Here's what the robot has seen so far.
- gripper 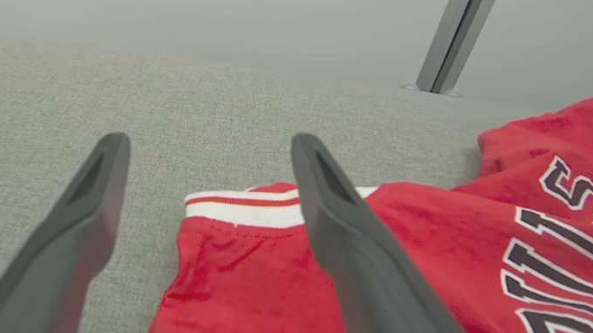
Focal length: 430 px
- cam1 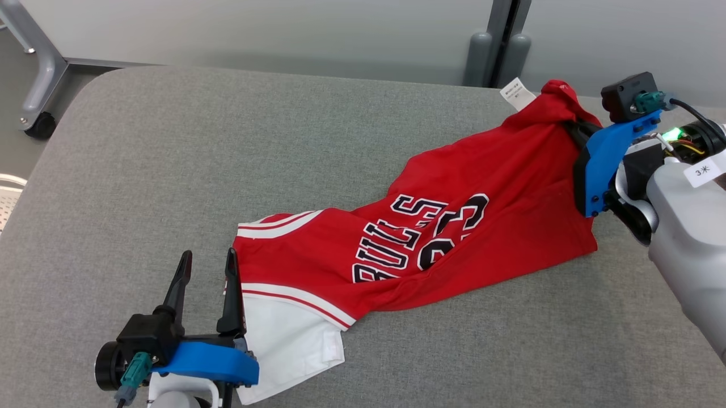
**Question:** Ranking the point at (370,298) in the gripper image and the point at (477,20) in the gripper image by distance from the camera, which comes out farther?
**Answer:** point at (477,20) in the gripper image

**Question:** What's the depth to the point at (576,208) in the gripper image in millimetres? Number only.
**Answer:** 242

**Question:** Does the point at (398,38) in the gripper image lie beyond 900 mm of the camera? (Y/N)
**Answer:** N

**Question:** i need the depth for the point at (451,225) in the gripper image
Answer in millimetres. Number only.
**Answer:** 213

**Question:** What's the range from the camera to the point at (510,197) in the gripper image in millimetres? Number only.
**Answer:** 238

